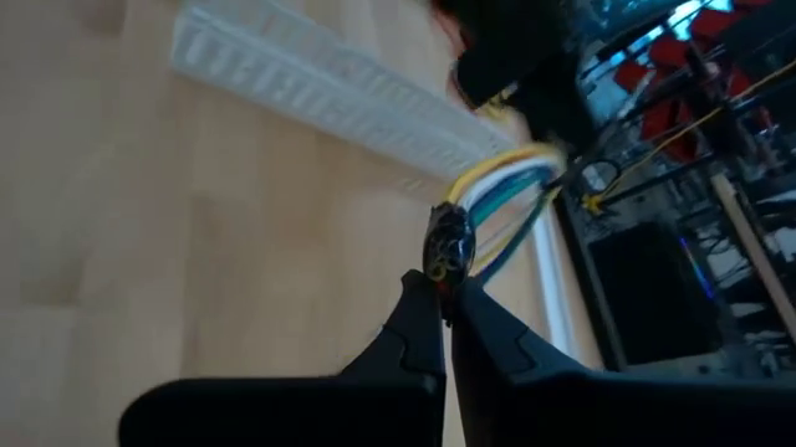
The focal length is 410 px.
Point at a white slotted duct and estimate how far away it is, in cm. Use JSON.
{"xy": [250, 47], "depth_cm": 24.2}
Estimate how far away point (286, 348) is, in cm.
23.3
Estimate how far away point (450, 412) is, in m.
0.30
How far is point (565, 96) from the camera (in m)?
0.26
